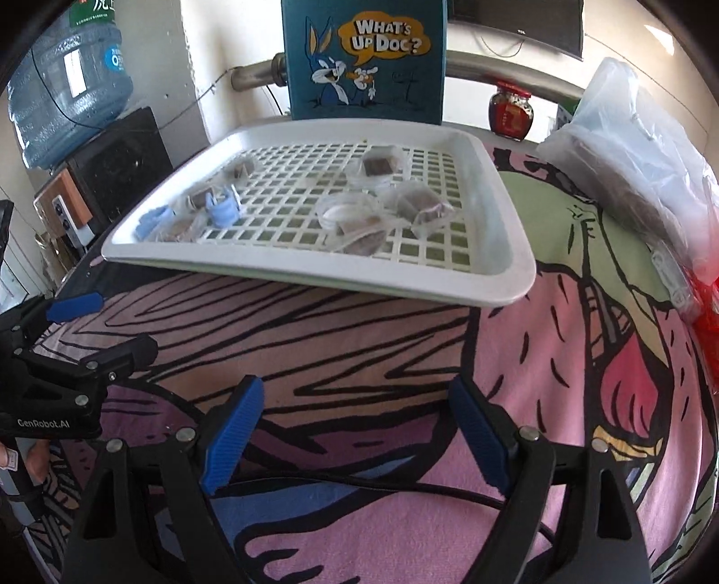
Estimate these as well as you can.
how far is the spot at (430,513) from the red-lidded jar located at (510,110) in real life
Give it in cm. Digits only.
51.1

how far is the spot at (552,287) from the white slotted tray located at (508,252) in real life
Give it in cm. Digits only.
5.9

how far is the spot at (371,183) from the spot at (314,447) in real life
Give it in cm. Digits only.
18.9

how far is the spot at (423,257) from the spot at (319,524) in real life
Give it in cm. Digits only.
14.2

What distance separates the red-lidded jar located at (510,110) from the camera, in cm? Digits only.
31.5

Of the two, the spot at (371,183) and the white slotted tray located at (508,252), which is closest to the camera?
white slotted tray located at (508,252)

